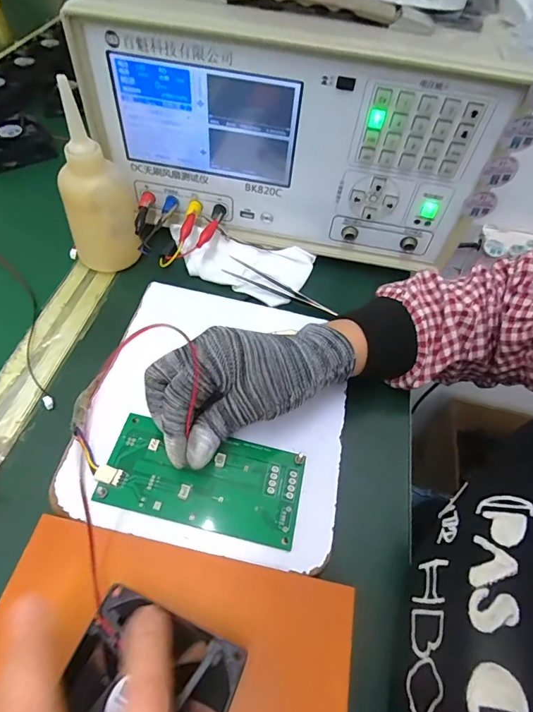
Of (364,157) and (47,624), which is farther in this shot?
(364,157)

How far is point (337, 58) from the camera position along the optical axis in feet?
0.953

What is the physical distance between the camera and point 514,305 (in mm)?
318

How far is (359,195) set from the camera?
0.377 meters

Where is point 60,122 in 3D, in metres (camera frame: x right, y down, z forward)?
(-0.282, -0.319, 0.554)

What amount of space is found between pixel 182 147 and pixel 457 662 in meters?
0.411

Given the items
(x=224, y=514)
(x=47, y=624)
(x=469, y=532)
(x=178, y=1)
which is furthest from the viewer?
(x=178, y=1)

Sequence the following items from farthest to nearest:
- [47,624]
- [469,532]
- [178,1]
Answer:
1. [178,1]
2. [469,532]
3. [47,624]

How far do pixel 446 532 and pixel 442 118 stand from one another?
29.3cm

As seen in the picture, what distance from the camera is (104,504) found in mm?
274

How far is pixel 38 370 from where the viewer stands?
0.345 meters

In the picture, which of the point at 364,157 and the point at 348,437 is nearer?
the point at 364,157

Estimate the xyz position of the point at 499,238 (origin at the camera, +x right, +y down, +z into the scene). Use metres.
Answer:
(0.318, -0.160, 0.560)

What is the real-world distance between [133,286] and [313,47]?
0.250m

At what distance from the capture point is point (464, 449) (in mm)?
962

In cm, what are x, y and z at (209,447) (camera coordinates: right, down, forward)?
(-3.7, 5.8, 26.6)

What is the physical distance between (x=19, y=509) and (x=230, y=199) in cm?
31.8

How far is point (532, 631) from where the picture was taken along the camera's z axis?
0.179 meters

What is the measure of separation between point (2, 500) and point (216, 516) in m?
0.153

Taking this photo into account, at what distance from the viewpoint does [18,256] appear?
52.5 cm

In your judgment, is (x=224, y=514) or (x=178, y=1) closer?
(x=224, y=514)

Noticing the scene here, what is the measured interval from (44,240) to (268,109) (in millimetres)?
365

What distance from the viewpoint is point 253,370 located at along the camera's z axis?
0.263 metres
